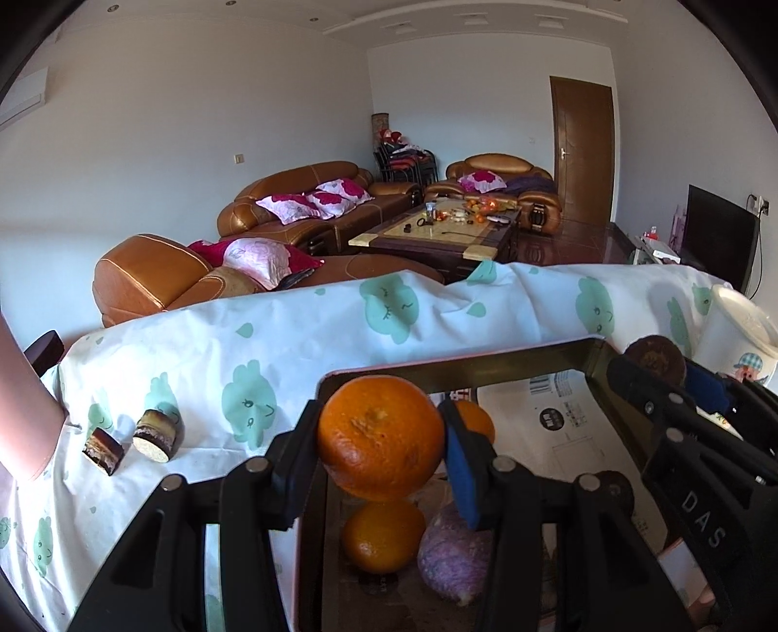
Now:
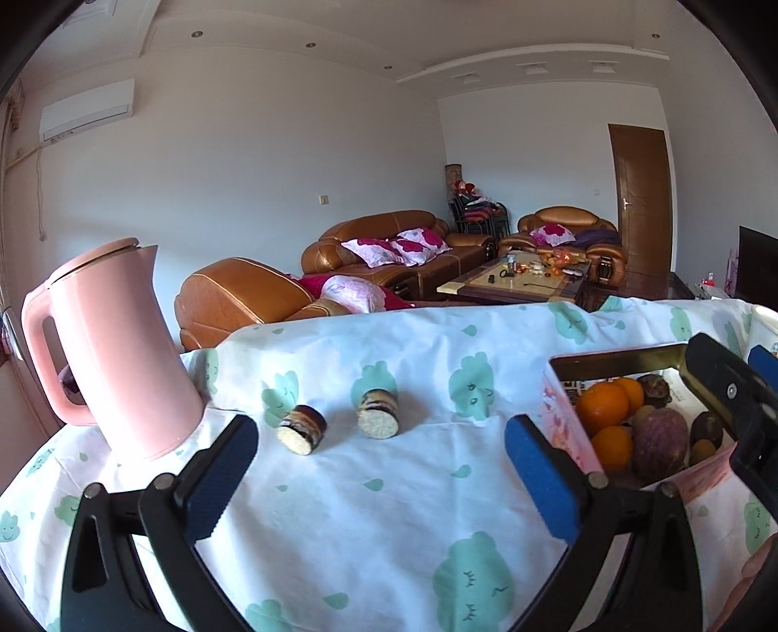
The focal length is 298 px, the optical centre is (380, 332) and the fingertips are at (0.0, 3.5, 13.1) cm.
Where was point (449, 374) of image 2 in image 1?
[221, 388]
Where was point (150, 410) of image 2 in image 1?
[21, 434]
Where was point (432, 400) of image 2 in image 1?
[209, 419]
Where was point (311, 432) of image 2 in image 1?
[103, 457]
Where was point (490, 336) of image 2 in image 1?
[267, 337]
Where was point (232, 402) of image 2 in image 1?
[76, 417]
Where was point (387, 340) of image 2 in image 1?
[168, 347]
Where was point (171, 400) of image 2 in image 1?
[31, 423]
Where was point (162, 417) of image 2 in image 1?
[29, 440]
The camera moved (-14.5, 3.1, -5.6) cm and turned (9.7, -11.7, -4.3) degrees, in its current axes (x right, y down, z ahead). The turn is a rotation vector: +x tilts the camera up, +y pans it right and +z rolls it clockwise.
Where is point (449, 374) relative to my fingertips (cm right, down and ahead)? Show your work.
In image 1: (221, 388)
Lens distortion: too large to triangulate
Estimated depth ≈ 26.7 cm
Right of the camera = (x - centre x) · depth / focal length = (449 - 380) · 26.7 / 298 = 6.2 cm
Down from the camera = (y - centre y) · depth / focal length = (374 - 332) · 26.7 / 298 = 3.8 cm
From the fingertips = (right, down, depth) - fingertips = (6.2, 3.8, 26.7) - (0.0, 3.5, 13.1) = (6.2, 0.3, 13.6) cm
Between the fingers? no
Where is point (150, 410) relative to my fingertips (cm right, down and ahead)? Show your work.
In image 1: (21, 434)
Lens distortion: too large to triangulate
Estimated depth ≈ 22.7 cm
Right of the camera ≈ -23.1 cm
Down from the camera ≈ 7.8 cm
From the fingertips = (right, down, depth) - fingertips = (-23.1, 7.8, 22.7) - (0.0, 3.5, 13.1) = (-23.1, 4.3, 9.6) cm
Between the fingers? no
